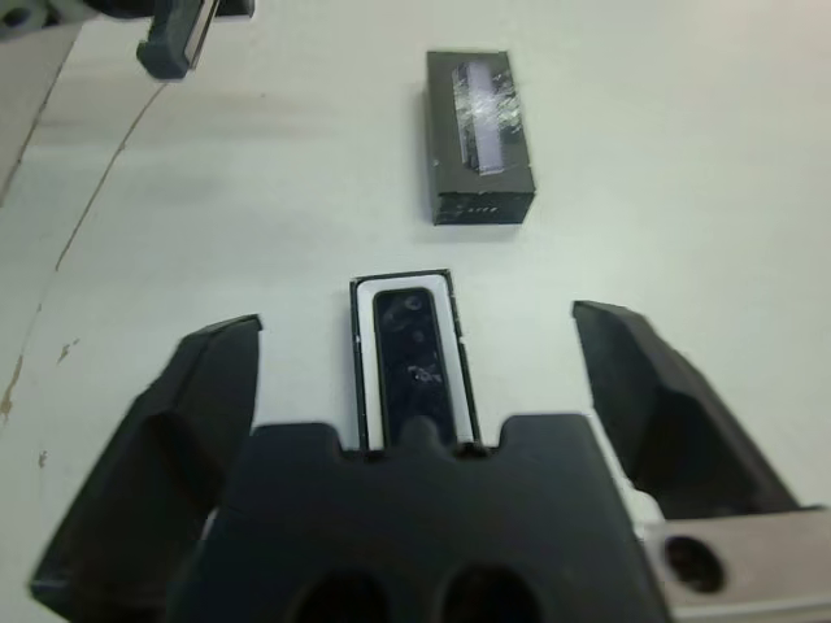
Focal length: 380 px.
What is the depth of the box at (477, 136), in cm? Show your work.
Actual size ~ 5.4 cm
Edge pixels: (428, 139), (524, 135)
Apparent size = sqrt((524 - 428)**2 + (139 - 135)**2) = 96 px
Depth = focal length * actual size / apparent size = 380 * 5.4 / 96 = 21.4 cm
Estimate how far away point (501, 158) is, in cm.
21.0
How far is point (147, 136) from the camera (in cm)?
23.0
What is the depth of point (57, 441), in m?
0.16
